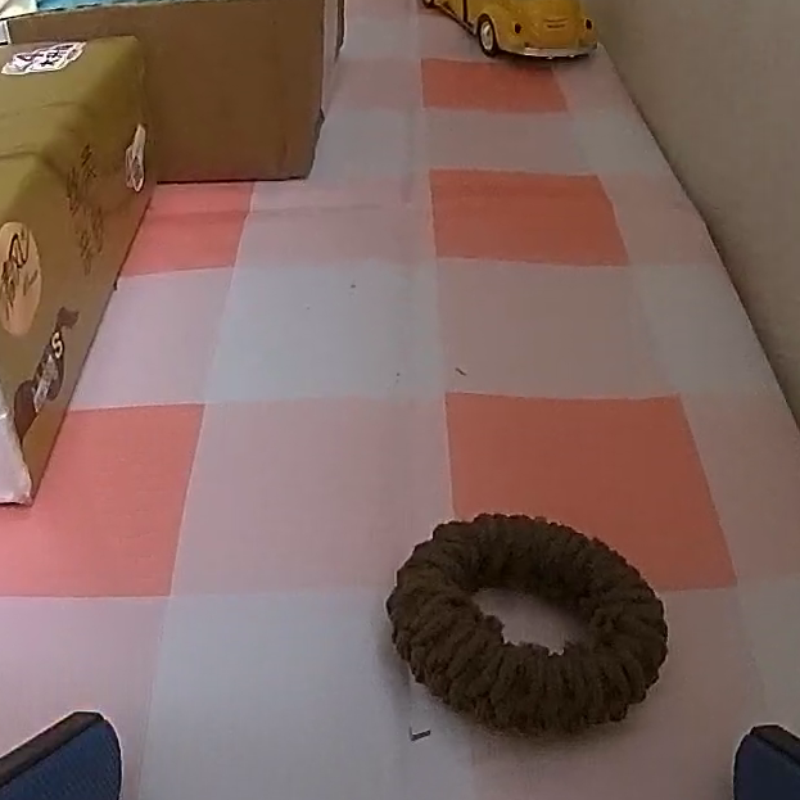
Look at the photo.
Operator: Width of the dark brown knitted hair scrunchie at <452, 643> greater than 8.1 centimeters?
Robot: no
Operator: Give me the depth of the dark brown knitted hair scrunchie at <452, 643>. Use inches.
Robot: Close to 6.1 inches.
